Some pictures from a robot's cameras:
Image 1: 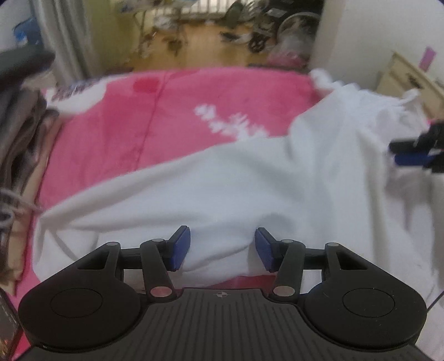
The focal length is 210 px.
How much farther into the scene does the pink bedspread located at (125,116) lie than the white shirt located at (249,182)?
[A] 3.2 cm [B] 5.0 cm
[B] 5.0 cm

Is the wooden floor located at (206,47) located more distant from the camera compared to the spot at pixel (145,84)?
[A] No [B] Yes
[B] Yes

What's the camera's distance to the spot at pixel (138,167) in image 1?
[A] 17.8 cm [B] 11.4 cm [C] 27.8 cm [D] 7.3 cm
[A] 17.8 cm

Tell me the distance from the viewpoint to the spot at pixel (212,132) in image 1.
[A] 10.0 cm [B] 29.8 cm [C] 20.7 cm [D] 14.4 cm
[C] 20.7 cm

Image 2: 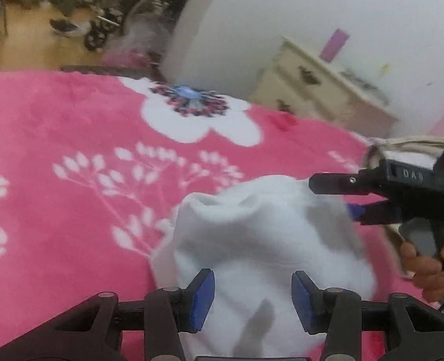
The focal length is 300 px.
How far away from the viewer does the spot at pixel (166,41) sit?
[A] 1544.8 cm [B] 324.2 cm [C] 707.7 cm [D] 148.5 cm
[D] 148.5 cm

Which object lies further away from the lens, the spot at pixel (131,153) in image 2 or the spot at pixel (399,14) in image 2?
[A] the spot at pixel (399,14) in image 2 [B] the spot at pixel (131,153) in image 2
[A] the spot at pixel (399,14) in image 2

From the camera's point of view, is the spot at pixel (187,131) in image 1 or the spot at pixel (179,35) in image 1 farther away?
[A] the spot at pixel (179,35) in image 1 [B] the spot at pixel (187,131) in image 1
[A] the spot at pixel (179,35) in image 1

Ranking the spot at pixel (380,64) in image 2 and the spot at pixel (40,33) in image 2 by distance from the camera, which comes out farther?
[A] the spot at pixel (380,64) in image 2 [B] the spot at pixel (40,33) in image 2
[B] the spot at pixel (40,33) in image 2

